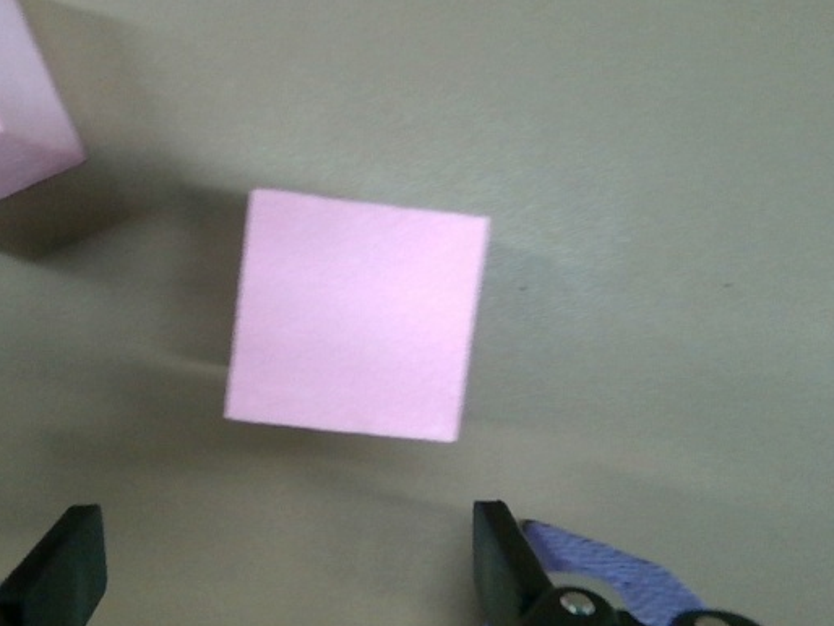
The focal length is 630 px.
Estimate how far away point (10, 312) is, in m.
0.215
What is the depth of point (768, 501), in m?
0.232
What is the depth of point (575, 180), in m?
0.220
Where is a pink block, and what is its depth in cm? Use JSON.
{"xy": [357, 299], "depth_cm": 16.2}
